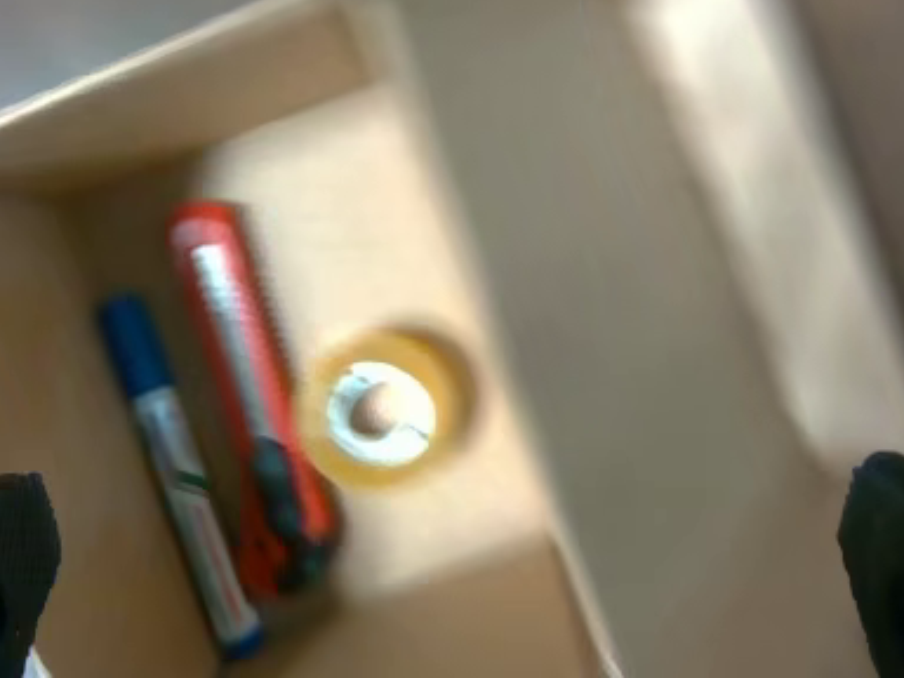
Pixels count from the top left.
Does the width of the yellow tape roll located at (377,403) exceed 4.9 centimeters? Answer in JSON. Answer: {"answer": true}
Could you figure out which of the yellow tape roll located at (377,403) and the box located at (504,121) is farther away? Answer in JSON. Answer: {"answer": "yellow tape roll"}
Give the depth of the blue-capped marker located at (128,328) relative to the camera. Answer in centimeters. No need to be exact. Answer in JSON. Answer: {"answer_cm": 29}
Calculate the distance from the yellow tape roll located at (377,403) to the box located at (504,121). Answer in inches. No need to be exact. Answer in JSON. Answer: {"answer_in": 5}
